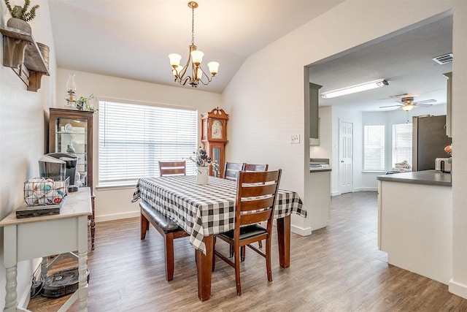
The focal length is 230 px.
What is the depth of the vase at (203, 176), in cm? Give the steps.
Edge pixels: (202, 166), (201, 184)
True size ≈ 20.7 cm
Size in the image = sqrt((202 - 201)^2 + (184 - 166)^2) = 18 px
Depth = focal length * true size / size in the image = 230 * 20.7 / 18 = 264.5 cm
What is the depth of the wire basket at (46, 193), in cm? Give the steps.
Edge pixels: (24, 191), (68, 191)
True size ≈ 26.8 cm
Size in the image = 68 - 24 = 44 px
Depth = focal length * true size / size in the image = 230 * 26.8 / 44 = 140.1 cm
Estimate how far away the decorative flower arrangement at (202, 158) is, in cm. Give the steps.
Edge pixels: (196, 149), (218, 172)
True size ≈ 35.4 cm
Size in the image = sqrt((218 - 196)^2 + (172 - 149)^2) = 32 px
Depth = focal length * true size / size in the image = 230 * 35.4 / 32 = 254.4 cm
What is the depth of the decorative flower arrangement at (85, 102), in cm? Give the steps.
Edge pixels: (75, 107), (97, 107)
True size ≈ 29.7 cm
Size in the image = 97 - 75 = 22 px
Depth = focal length * true size / size in the image = 230 * 29.7 / 22 = 310.5 cm
